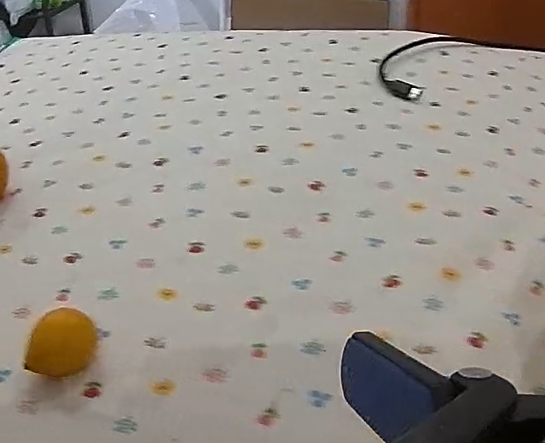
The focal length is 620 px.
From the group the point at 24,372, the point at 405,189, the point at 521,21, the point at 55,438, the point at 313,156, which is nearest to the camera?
the point at 55,438

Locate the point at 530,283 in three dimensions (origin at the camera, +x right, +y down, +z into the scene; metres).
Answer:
(0.110, 0.027, 0.246)

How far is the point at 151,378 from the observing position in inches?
8.46

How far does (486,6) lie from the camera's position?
1.676ft

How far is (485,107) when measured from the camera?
1.243ft

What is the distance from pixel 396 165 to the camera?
0.323 m

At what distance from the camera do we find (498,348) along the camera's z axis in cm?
21.8

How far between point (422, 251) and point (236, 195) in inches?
3.85

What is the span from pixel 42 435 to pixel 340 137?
229mm

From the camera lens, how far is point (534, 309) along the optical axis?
23.3cm

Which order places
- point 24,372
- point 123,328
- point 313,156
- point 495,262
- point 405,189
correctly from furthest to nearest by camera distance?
1. point 313,156
2. point 405,189
3. point 495,262
4. point 123,328
5. point 24,372

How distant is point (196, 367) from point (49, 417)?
0.056 metres

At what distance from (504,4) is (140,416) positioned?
493 mm

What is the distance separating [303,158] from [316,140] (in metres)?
0.021

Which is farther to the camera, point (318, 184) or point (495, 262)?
point (318, 184)

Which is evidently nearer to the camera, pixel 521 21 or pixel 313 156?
pixel 313 156

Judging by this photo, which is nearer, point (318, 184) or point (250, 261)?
point (250, 261)

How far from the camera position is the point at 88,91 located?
1.396 ft

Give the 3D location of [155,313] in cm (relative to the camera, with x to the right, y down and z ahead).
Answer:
(-4.6, 3.7, 24.2)

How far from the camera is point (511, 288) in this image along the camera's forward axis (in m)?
0.244

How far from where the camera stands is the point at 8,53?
20.66 inches

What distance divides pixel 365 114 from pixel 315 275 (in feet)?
0.486

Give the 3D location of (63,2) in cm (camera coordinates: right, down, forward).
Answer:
(-61.9, -67.0, 172.0)
